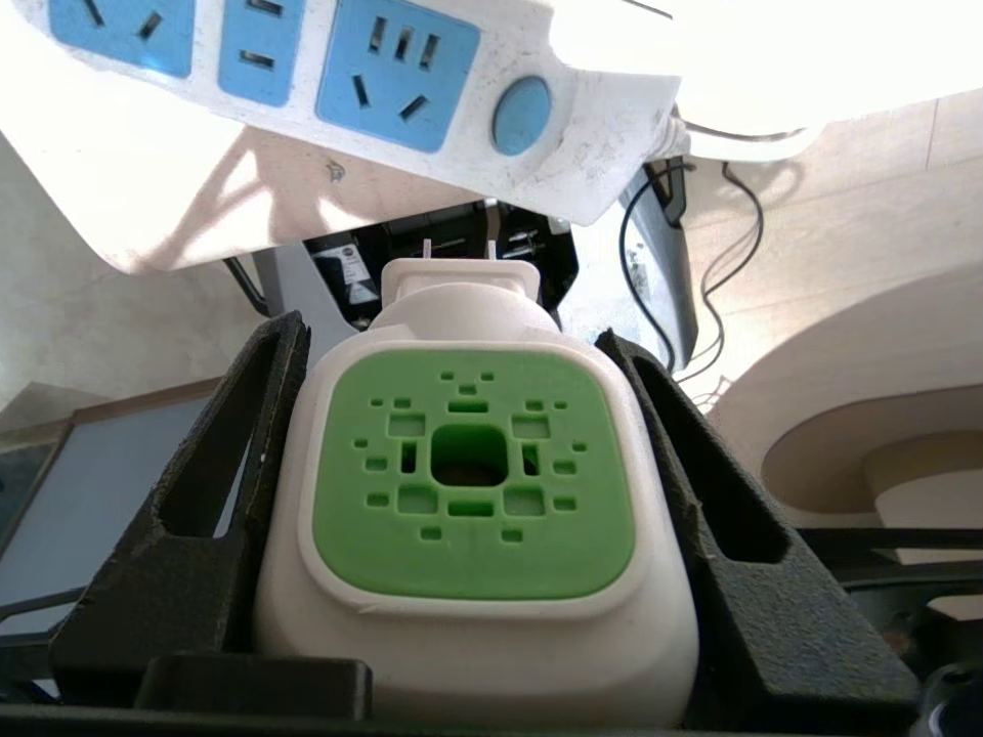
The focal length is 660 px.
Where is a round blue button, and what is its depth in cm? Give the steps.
Pixel: (521, 114)
Edge pixels: (497, 104), (544, 127)
Span in the image = √((544 − 497)² + (127 − 104)²) = 52 px
Actual span ≈ 1.5 cm
Distance = focal length × actual span ÷ span in the image = 660 × 1.5 ÷ 52 = 19.0 cm
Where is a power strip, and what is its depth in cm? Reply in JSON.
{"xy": [426, 85], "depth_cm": 17.2}
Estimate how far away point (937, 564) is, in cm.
28.1
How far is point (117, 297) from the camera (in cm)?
134.9
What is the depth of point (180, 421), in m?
1.459
